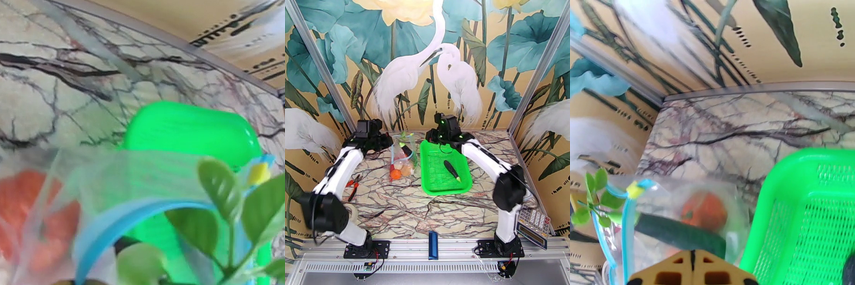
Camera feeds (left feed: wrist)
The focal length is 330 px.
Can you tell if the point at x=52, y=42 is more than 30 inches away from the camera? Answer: No
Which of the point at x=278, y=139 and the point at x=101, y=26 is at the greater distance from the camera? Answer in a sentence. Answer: The point at x=278, y=139 sits farther back.
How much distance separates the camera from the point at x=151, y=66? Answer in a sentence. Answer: It's roughly 19.0 inches from the lens.
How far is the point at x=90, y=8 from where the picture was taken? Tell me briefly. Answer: About 17.2 inches from the camera.
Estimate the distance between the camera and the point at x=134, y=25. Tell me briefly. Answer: 19.2 inches, roughly.
